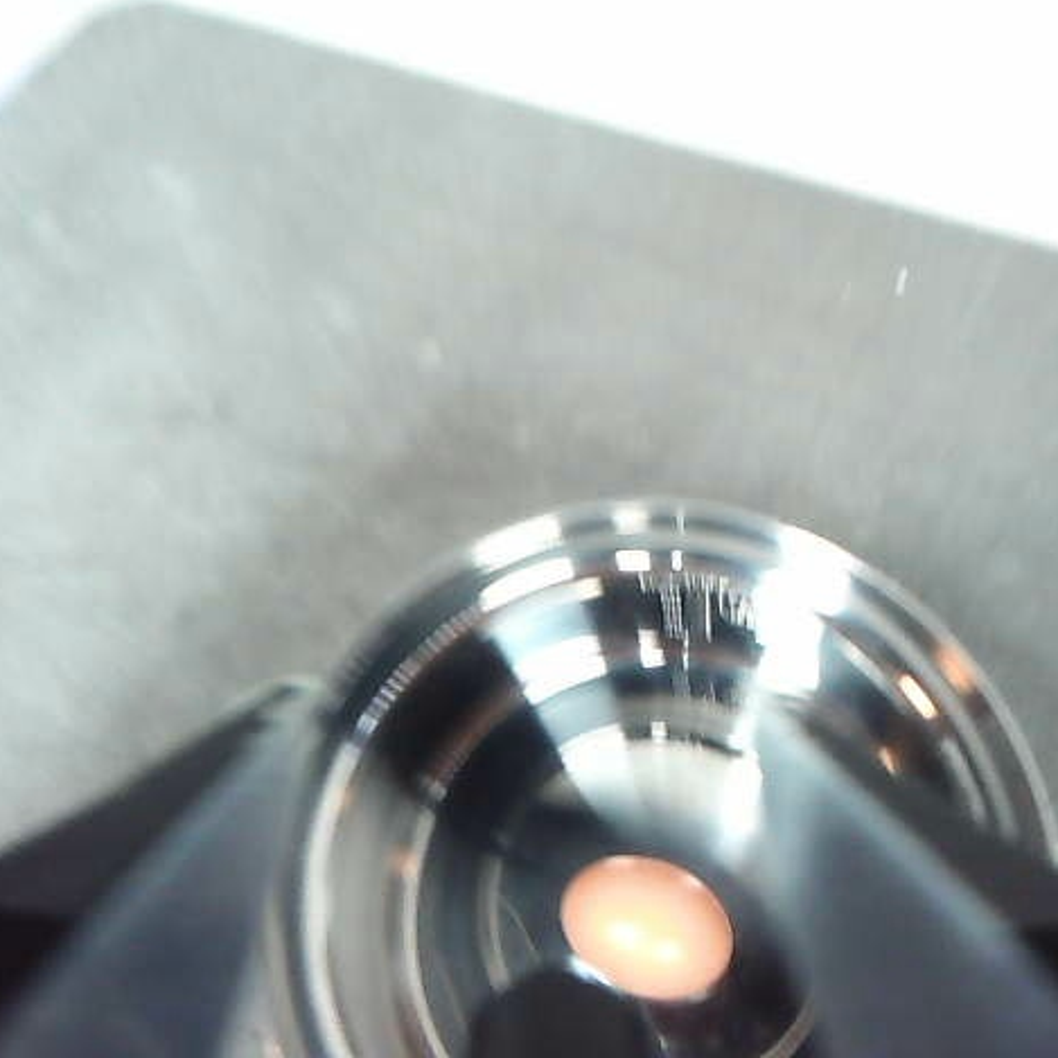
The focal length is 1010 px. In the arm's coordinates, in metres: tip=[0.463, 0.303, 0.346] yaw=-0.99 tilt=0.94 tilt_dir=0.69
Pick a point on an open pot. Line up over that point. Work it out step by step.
Open pot: at (684, 745)
Where the gripper would land: (643, 1001)
Gap right in the picture ~ 0.021 m
Gap up in the picture ~ 0.096 m
Picture right, in the arm's axes = (cos(yaw), sin(yaw)) = (cos(-0.99), sin(-0.99)) = (0.549, -0.836)
Picture up, in the arm's axes = (-sin(yaw), cos(yaw)) = (0.836, 0.549)
Move = gap right * picture right + gap up * picture up = 0.021 * (0.549, -0.836) + 0.096 * (0.836, 0.549) = (0.092, 0.035) m
Goal = tip + move = (0.463, 0.303) + (0.092, 0.035) = (0.555, 0.338) m
Length of the move = sqrt(0.092**2 + 0.035**2) = 0.098 m
Lined up to begin with (within 0.02 m)? 0.098 >= 0.02, so no
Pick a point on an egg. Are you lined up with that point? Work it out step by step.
Egg: at (644, 926)
Where the gripper would land: (643, 1001)
Gap right in the picture ~ 0.001 m
Gap up in the picture ~ 0.026 m
Picture right, in the arm's axes = (cos(yaw), sin(yaw)) = (cos(-0.99), sin(-0.99)) = (0.549, -0.836)
Picture up, in the arm's axes = (-sin(yaw), cos(yaw)) = (0.836, 0.549)
Move = gap right * picture right + gap up * picture up = 0.001 * (0.549, -0.836) + 0.026 * (0.836, 0.549) = (0.022, 0.013) m
Goal = tip + move = (0.463, 0.303) + (0.022, 0.013) = (0.485, 0.316) m
Length of the move = sqrt(0.022**2 + 0.013**2) = 0.026 m
Lined up (within 0.02 m)? 0.026 >= 0.02, so no
